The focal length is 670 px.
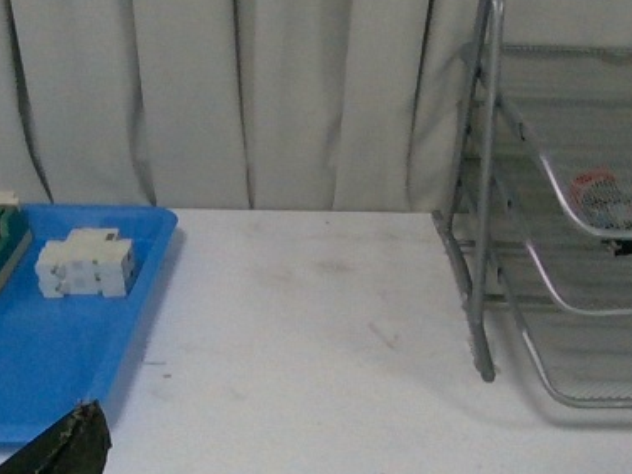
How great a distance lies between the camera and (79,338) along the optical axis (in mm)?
542

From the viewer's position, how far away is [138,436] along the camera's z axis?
45.1cm

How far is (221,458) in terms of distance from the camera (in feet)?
1.429

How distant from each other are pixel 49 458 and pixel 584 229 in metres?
0.367

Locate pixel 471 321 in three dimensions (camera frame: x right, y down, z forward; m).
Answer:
(0.125, 0.069, 0.541)

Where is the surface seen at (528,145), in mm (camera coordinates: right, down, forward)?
(136, -59, 436)

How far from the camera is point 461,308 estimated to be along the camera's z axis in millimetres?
595

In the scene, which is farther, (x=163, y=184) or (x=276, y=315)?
(x=163, y=184)

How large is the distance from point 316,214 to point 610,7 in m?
0.352

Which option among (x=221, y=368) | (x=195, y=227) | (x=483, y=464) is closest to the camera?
(x=483, y=464)

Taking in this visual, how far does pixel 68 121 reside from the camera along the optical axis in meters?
0.676

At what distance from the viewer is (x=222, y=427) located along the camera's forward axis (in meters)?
0.459

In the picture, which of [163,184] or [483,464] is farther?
[163,184]

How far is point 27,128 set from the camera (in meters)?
0.700

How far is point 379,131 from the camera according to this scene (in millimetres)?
686

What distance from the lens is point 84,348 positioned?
0.531m

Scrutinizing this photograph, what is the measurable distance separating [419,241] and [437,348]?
18.2 centimetres

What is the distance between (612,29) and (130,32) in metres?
0.454

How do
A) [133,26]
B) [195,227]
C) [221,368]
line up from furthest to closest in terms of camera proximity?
[195,227], [133,26], [221,368]

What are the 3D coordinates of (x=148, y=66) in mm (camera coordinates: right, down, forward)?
(-161, -164, 652)

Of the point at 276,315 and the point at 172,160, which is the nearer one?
the point at 276,315

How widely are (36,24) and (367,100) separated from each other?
12.53 inches

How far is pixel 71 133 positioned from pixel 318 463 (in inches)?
17.11
